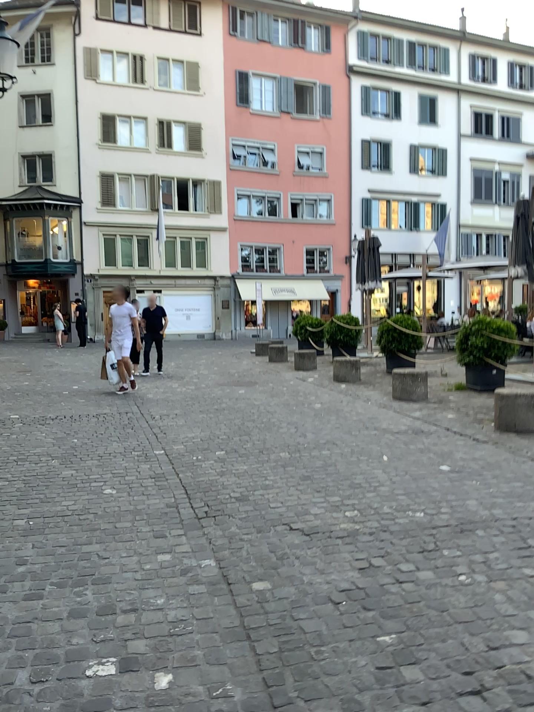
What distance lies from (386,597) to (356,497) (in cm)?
140

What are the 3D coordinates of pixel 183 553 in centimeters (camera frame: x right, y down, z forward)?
(-45, 112, 324)

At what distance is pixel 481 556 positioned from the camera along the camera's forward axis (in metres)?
3.11

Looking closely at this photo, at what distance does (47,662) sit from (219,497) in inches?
78.6

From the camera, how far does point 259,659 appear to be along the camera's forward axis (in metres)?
2.28

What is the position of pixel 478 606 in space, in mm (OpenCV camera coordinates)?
(929, 1128, 2584)

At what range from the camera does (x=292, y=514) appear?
150 inches

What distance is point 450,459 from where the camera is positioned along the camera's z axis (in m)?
4.96

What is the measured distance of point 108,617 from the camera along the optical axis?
256 cm

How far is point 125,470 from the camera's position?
488 centimetres

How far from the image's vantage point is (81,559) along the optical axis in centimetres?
314

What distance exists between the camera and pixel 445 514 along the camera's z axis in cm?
373

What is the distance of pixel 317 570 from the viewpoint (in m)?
3.00

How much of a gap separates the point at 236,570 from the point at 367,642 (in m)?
0.88

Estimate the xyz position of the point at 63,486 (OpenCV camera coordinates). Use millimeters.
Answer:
(-1510, 1036, 4422)
